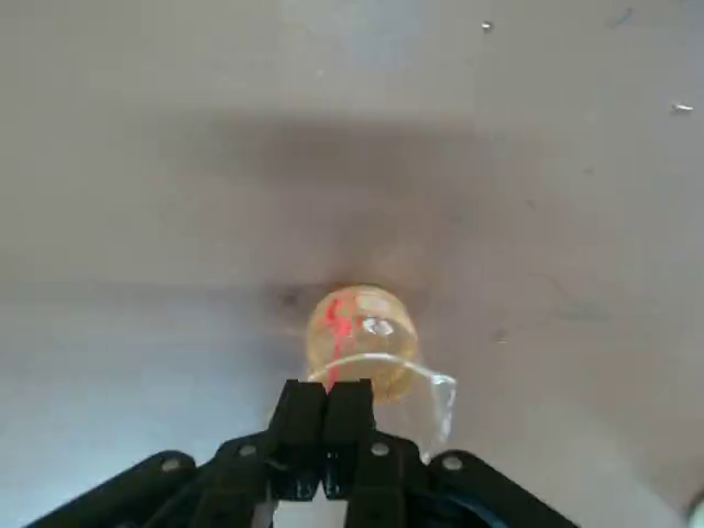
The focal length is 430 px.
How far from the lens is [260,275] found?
0.273 metres

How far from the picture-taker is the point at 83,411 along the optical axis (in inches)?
12.31

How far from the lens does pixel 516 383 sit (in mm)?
319

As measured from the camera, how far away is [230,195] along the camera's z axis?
0.251 metres

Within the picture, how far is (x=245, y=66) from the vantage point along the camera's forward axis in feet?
0.731

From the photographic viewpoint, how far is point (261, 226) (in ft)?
0.852

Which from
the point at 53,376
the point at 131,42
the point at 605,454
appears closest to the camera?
the point at 131,42

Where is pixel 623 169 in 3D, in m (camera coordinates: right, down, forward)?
(0.162, -0.060, 0.255)

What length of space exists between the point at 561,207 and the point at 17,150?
1.046 ft

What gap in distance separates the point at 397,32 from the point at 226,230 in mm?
147

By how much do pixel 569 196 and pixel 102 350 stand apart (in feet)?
1.061

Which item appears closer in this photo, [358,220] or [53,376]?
[358,220]

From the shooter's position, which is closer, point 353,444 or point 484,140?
point 353,444

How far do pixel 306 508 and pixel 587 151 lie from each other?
0.349 metres

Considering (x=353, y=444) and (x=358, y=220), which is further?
(x=358, y=220)

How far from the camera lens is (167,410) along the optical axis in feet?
1.036

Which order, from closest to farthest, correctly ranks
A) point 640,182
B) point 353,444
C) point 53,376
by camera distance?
point 353,444 < point 640,182 < point 53,376

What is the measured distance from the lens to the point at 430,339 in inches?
11.77

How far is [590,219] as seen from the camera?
0.267 m

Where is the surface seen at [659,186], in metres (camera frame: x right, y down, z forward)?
(0.187, -0.051, 0.260)

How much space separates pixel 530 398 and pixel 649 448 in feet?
0.412

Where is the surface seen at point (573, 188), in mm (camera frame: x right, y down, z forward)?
(133, -49, 258)

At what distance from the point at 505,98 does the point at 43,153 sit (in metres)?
0.260
